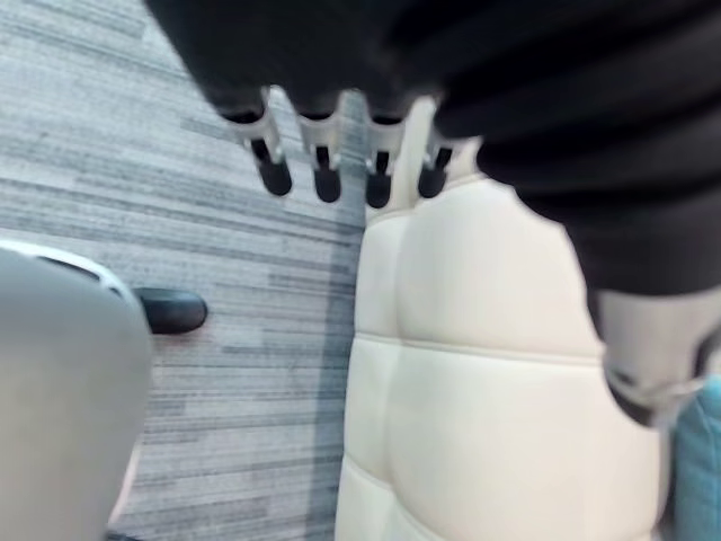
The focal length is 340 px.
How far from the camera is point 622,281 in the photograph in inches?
3.40

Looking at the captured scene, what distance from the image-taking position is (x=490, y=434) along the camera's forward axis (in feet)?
1.007

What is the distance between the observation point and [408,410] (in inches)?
15.50

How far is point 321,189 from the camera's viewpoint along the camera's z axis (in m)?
0.189

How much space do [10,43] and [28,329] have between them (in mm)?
573

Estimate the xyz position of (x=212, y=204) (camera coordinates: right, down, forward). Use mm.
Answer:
(-249, -121, 540)

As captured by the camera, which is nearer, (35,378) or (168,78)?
(35,378)

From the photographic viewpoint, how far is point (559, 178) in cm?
7.3

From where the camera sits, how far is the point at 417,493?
36.8 centimetres

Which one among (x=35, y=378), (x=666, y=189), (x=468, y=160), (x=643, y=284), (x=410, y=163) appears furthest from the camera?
(x=410, y=163)

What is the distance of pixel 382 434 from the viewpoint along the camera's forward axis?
1.431ft

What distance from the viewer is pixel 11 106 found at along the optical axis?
17.59 inches

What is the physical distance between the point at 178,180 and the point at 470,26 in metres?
0.572

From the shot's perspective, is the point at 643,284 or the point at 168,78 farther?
the point at 168,78

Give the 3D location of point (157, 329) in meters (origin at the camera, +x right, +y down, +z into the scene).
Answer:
(-0.303, 0.069, 0.489)

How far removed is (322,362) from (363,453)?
0.569 feet

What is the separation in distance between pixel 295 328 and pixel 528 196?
53.1 centimetres

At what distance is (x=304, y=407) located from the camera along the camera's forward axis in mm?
574

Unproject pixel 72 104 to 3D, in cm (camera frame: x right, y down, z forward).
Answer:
(-41.7, -24.8, 47.7)

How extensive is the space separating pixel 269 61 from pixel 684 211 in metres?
0.087

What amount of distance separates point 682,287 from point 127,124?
2.122ft

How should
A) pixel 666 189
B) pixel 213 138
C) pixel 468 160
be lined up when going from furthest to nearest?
pixel 213 138 > pixel 468 160 > pixel 666 189
